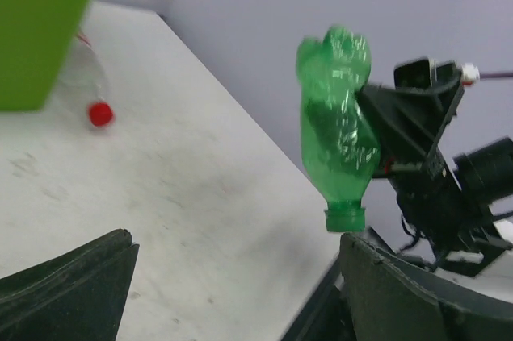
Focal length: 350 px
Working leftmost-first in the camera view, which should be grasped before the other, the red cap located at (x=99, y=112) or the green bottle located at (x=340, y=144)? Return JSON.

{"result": "the red cap"}

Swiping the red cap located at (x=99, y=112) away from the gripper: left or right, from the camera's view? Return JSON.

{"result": "left"}

